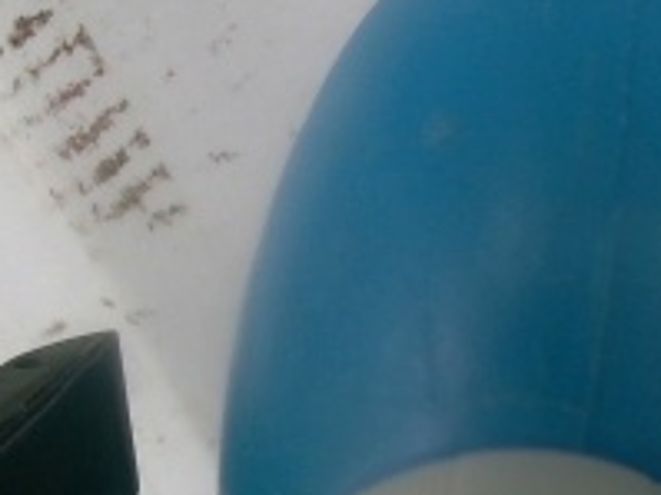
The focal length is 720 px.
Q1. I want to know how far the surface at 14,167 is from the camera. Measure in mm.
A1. Seen from the camera, the surface at 14,167 lies at a depth of 240 millimetres.

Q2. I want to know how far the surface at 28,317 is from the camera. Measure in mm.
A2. Seen from the camera, the surface at 28,317 lies at a depth of 254 millimetres.

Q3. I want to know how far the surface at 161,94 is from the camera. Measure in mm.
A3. Seen from the camera, the surface at 161,94 lies at a depth of 223 millimetres.

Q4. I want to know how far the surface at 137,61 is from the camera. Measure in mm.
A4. Seen from the camera, the surface at 137,61 lies at a depth of 222 millimetres.

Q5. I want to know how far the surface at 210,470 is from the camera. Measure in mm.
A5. Seen from the camera, the surface at 210,470 lies at a depth of 253 millimetres.

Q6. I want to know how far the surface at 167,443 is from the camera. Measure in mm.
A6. Seen from the camera, the surface at 167,443 lies at a depth of 255 millimetres.

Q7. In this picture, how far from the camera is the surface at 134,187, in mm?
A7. The surface at 134,187 appears at a camera distance of 232 millimetres.

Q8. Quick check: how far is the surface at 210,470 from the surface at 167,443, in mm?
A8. As the crow flies, the surface at 210,470 to the surface at 167,443 is 18 millimetres.

